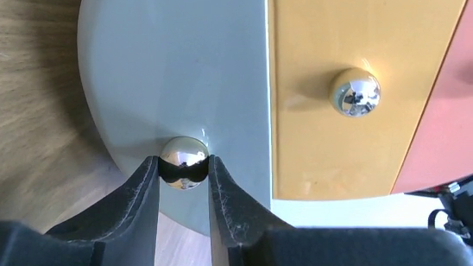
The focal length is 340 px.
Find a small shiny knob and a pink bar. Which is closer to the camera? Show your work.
Small shiny knob: pixel (355, 93), depth ≈ 15.1 cm
Pink bar: pixel (439, 158), depth ≈ 19.9 cm
Depths: 15.1 < 19.9
Closer to the camera: small shiny knob
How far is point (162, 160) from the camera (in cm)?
14.1
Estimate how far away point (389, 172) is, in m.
0.21
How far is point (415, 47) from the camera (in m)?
0.15
